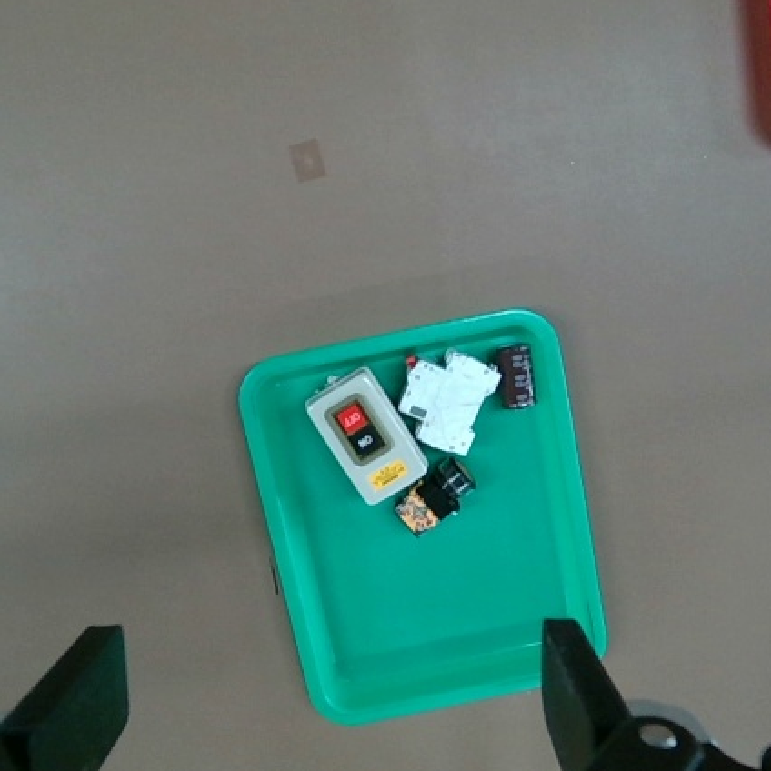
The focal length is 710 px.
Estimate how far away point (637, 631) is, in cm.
64.2
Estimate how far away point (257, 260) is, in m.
0.580
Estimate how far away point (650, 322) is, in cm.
59.7
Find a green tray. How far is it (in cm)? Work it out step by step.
Position in the image: (410, 624)
Edge pixels: (391, 334), (466, 701)
Span in pixels = sqrt((466 - 391)^2 + (701 - 334)^2) = 375 px
True span ≈ 33.1 cm
Distance from the camera = focal length * true span / span in pixels = 710 * 33.1 / 375 = 62.7 cm
